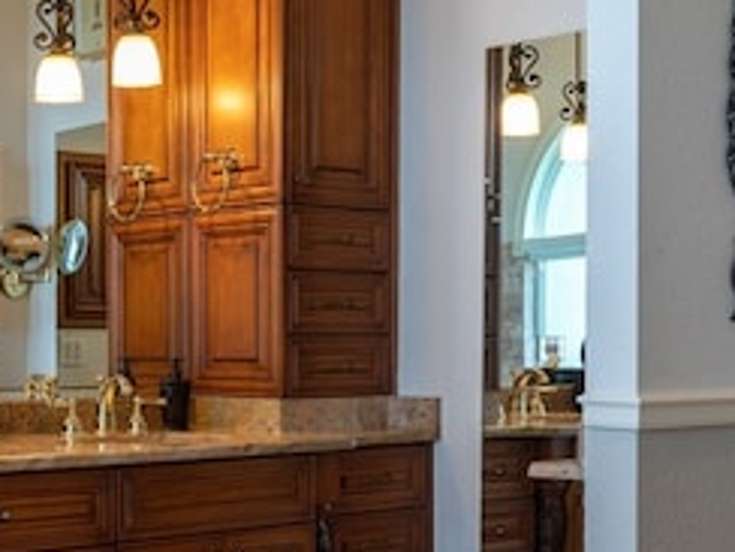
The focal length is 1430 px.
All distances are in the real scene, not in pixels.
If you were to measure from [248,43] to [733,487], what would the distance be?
170cm

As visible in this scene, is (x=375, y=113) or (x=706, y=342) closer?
(x=706, y=342)

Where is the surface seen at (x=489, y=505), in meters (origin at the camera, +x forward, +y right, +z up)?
(3.87, 0.32, -0.62)

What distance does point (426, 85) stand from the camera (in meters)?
4.03

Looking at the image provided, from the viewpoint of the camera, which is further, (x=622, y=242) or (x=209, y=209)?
(x=209, y=209)

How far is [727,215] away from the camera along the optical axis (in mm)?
3113

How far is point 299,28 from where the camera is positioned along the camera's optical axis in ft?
12.5

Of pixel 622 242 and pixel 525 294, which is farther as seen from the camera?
pixel 525 294

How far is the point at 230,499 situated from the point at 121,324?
0.87 metres

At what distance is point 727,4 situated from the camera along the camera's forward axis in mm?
3135

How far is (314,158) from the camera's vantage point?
3830 millimetres

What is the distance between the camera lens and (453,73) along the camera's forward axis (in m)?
3.97

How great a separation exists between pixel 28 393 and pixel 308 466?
2.67 ft

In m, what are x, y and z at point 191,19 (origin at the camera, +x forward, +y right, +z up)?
(4.01, -0.49, 0.71)

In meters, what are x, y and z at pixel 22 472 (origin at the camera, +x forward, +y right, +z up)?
(3.01, -0.74, -0.42)

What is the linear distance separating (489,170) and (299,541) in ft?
3.61

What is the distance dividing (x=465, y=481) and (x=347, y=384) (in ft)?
1.36

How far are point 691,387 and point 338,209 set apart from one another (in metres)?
1.23

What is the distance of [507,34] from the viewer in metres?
3.87

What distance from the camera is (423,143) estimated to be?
403 centimetres

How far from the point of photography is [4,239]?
12.6ft
